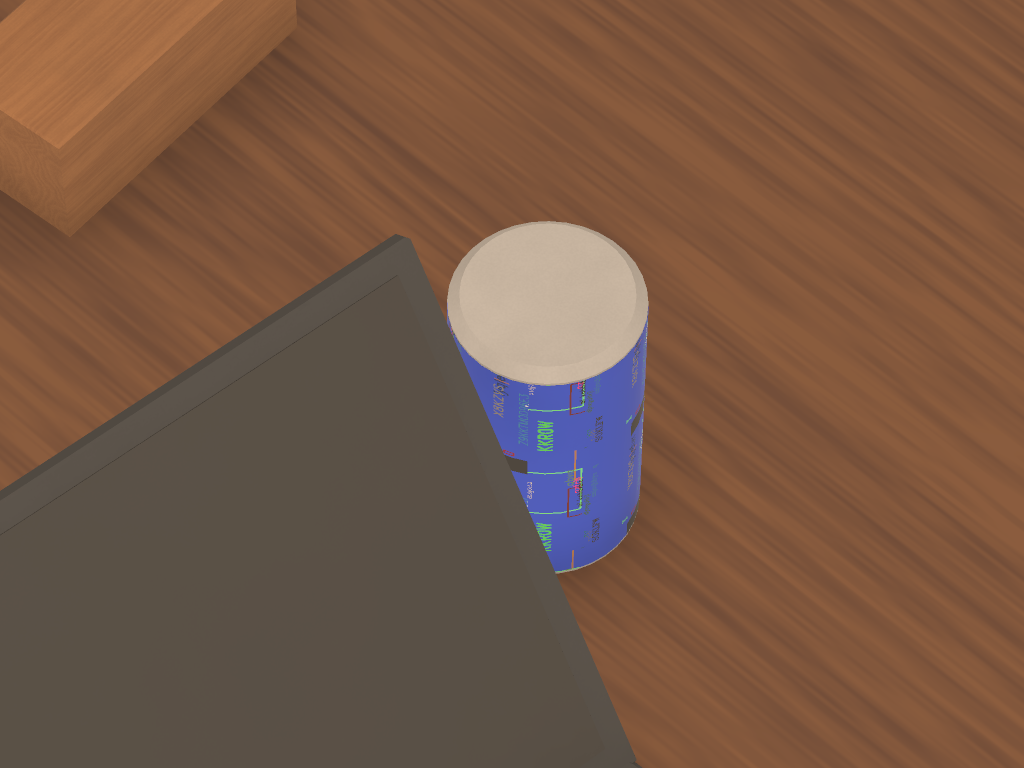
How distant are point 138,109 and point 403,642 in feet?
0.91

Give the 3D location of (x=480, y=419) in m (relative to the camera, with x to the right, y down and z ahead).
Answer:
(-0.010, 0.011, 1.470)

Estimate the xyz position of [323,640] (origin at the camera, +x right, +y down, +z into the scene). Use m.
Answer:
(-0.060, 0.081, 1.455)

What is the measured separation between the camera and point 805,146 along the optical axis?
5.554ft

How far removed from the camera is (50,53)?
64.88 inches

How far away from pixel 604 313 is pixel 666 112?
8.64 inches

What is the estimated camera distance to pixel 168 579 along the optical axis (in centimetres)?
142.0

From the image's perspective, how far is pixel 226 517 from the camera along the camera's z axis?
1.43 m

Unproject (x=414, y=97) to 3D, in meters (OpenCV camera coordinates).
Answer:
(-0.036, -0.106, 1.706)

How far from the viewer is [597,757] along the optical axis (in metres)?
1.52

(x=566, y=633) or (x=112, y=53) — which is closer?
(x=566, y=633)

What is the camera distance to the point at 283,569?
144.1 cm

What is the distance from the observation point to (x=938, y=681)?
1.56 meters

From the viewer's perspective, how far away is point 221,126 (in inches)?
66.83

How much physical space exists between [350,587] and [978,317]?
0.30 m

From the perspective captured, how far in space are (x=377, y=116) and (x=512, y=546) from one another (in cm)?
26.7

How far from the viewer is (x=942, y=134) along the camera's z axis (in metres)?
1.70

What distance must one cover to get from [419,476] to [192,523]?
0.268ft

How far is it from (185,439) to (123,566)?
0.142 feet
